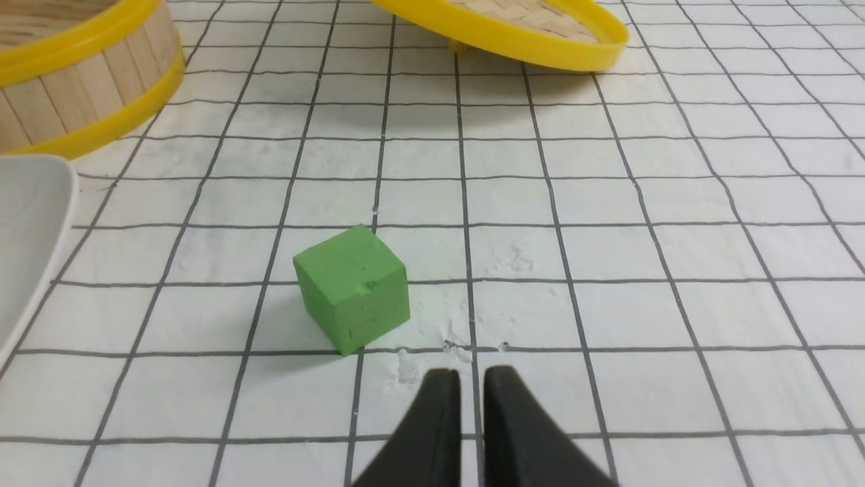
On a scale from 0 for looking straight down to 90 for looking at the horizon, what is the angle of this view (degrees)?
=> 47
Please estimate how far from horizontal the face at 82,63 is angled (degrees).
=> 85
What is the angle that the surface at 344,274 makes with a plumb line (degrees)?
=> 88
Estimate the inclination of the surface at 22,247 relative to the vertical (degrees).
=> 76
